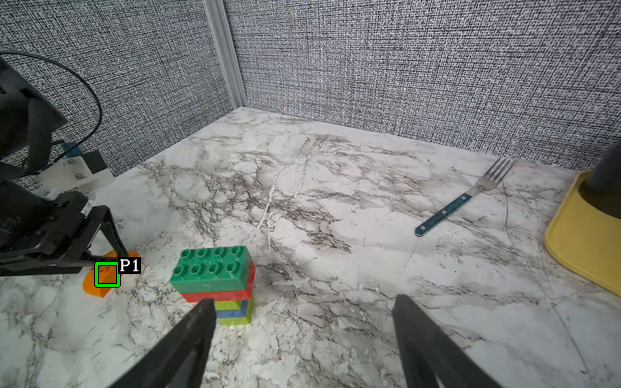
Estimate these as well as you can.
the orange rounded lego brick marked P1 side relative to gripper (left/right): left
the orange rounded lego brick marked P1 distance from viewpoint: 297 millimetres
